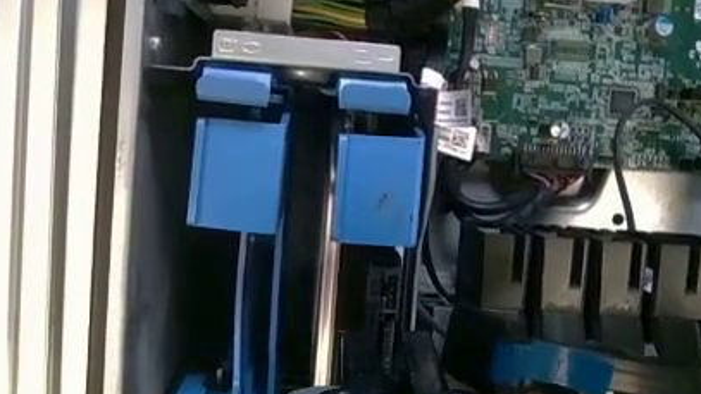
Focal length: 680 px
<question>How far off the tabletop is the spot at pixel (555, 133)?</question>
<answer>2.3 centimetres</answer>
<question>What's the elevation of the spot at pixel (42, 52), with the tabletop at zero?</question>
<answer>0.0 centimetres</answer>
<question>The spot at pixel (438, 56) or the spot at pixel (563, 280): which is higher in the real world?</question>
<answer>the spot at pixel (563, 280)</answer>
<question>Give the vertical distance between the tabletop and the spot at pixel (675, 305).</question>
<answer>9.0 centimetres</answer>
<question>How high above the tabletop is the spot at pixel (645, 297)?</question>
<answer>8.7 centimetres</answer>
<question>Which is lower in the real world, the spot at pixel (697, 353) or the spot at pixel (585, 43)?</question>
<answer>the spot at pixel (585, 43)</answer>
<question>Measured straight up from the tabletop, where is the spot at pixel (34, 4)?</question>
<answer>0.0 centimetres</answer>
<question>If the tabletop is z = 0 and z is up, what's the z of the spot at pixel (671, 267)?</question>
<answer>8.9 centimetres</answer>
